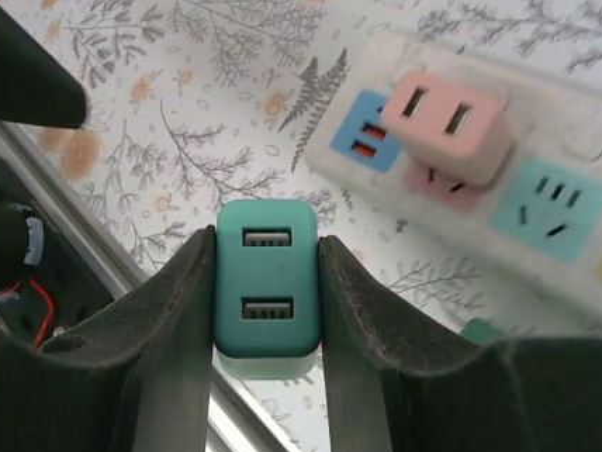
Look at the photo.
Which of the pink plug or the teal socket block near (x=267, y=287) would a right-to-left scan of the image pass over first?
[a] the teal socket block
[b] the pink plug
[b] the pink plug
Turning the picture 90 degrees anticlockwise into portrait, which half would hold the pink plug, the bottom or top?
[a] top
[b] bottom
[a] top
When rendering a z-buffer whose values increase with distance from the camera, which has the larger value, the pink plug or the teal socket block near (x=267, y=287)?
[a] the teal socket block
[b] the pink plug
[b] the pink plug
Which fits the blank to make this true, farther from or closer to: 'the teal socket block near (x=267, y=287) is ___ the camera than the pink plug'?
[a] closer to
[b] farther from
[a] closer to
